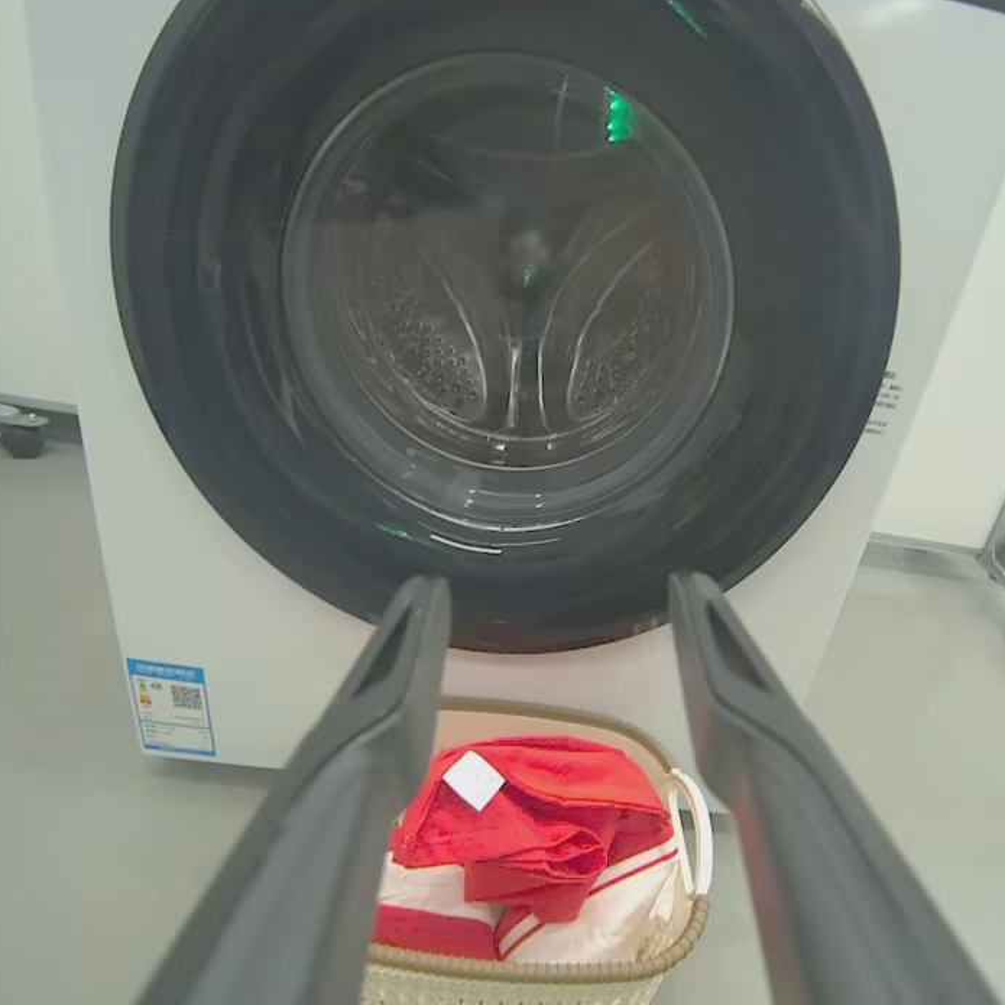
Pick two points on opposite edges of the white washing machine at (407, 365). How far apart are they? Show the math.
Actual span ≈ 60.8 cm
Edges: (77, 365), (929, 365)
Span in pixels = 929 - 77 = 852 px
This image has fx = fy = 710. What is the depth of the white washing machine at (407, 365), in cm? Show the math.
Depth = focal length * actual span / span in pixels = 710 * 60.8 / 852 = 50.7 cm
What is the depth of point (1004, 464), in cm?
115.7
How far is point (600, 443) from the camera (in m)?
0.546
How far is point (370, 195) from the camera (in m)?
0.483
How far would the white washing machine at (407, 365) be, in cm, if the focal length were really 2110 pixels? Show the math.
Depth = focal length * actual span / span in pixels = 2110 * 60.8 / 852 = 150.6 cm
